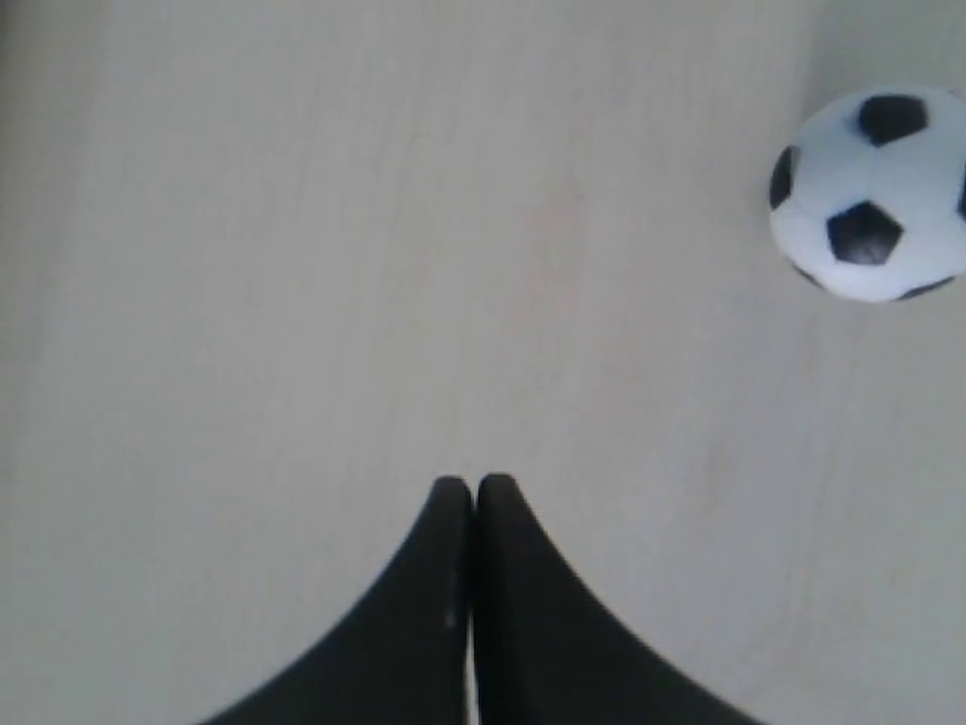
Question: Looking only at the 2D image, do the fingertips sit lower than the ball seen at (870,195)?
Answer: Yes

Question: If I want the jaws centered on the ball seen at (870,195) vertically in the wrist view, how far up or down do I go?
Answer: Up: 52 millimeters

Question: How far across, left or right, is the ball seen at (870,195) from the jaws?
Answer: Right: 59 millimeters

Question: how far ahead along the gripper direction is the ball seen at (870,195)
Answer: 10 millimeters

